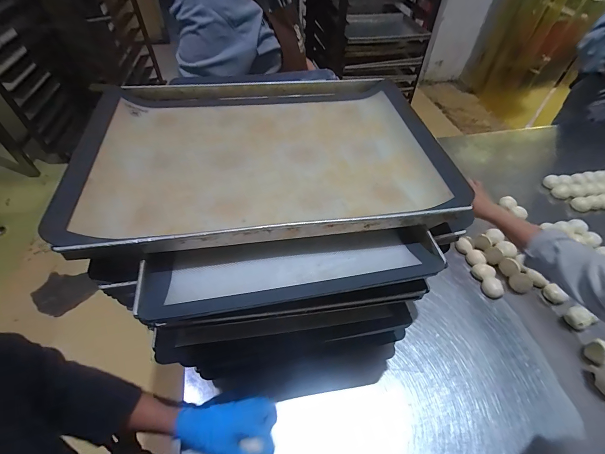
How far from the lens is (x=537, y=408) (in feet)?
1.769

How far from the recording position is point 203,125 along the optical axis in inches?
21.96

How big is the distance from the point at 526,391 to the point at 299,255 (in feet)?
1.659

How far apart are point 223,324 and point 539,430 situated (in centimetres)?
55.4

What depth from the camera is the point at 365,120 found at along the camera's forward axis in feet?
1.917

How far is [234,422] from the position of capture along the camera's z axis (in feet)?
1.578

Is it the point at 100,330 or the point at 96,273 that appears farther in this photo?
the point at 100,330

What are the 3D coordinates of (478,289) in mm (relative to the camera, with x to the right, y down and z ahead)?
(399, 141, 700)

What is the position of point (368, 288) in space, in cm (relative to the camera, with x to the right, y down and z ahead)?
(8.6, 7.9, 39.9)

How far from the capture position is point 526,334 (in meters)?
0.647

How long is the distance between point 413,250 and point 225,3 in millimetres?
819

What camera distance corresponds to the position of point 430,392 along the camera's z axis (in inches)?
22.18

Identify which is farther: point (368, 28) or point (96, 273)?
point (368, 28)

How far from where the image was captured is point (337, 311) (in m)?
0.437

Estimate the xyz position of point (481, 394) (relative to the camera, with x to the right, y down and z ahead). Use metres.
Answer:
(0.324, 0.303, 0.558)

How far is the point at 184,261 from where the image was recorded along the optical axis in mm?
401

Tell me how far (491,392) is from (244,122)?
66.7 cm

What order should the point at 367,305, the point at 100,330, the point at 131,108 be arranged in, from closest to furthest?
the point at 367,305
the point at 131,108
the point at 100,330

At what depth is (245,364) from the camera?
1.614ft

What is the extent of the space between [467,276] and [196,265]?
2.014 feet

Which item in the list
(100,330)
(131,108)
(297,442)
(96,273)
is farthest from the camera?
(100,330)

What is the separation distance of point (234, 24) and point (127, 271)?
2.366 ft
